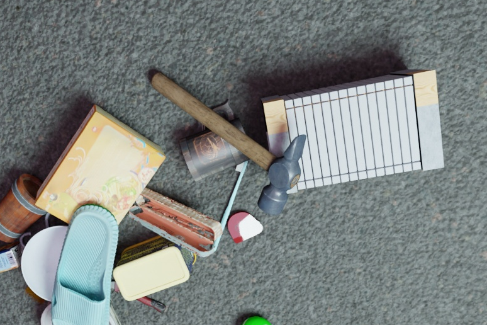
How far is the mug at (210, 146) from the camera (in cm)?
99.5
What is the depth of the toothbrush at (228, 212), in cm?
104.7
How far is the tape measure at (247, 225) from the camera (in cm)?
105.1
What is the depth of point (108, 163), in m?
0.97
